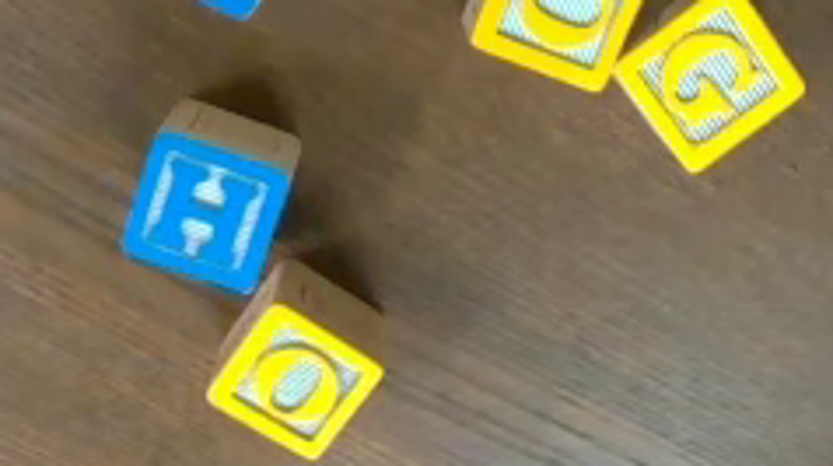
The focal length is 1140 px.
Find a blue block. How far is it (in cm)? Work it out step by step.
Pixel: (211, 190)
Edge pixels: (138, 189), (271, 234)
Size in pixels = sqrt((271 - 138)**2 + (234 - 189)**2) = 140 px
Actual size ~ 3.0 cm
Distance = focal length * actual size / size in pixels = 1140 * 3.0 / 140 = 24.4 cm
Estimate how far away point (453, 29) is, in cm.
26.4
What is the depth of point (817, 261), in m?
0.288
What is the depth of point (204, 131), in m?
0.249
